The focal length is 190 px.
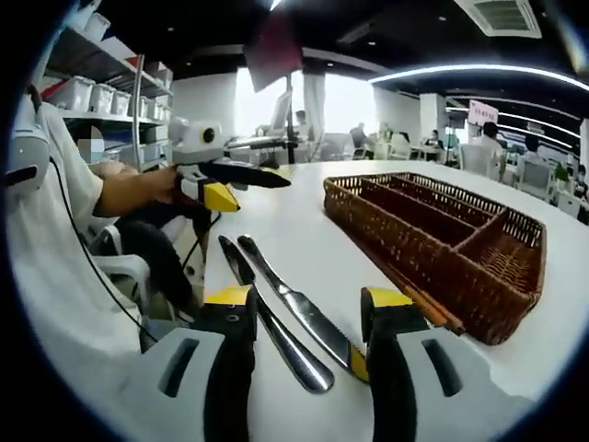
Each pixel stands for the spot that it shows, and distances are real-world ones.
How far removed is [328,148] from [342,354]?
3361mm

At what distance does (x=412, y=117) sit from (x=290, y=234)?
588.2cm

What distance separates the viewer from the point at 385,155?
3.55 metres

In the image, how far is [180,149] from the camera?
9.03 inches

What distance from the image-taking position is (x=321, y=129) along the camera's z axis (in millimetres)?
4010

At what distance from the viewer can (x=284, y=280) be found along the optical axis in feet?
0.58

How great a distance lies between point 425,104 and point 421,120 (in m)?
0.49

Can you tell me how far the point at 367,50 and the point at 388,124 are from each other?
2.06m

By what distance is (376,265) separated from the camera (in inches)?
7.58

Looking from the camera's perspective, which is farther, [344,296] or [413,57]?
[413,57]

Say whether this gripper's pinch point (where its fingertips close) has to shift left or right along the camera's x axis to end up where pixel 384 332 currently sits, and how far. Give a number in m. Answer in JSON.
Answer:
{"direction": "right", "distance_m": 0.021}

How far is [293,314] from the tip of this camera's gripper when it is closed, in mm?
38

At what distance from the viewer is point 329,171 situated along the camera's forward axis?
65.0 cm

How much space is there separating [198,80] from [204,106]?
0.68 meters

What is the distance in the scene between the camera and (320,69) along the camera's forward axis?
3655 millimetres

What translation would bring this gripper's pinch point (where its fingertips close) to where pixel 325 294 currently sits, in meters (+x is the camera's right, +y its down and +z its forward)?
(0.007, 0.022, 0.031)

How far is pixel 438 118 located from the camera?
3877mm

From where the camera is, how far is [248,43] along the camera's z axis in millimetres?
856

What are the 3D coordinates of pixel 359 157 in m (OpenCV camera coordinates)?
(1.152, -0.999, 3.910)

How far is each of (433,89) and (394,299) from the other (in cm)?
580.6

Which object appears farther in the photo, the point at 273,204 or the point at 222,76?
the point at 222,76

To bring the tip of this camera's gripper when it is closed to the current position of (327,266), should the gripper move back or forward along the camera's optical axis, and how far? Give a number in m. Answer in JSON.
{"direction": "forward", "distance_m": 0.069}

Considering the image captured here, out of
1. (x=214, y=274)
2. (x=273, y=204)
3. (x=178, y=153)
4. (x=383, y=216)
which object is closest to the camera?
(x=214, y=274)

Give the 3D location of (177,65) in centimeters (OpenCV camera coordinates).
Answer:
(-269.5, -296.5, 267.4)

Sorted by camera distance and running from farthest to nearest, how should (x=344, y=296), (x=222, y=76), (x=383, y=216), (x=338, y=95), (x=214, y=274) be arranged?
1. (x=338, y=95)
2. (x=222, y=76)
3. (x=383, y=216)
4. (x=214, y=274)
5. (x=344, y=296)

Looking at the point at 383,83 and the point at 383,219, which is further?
the point at 383,83

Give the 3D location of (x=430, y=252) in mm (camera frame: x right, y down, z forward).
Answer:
(109, 41, 141)
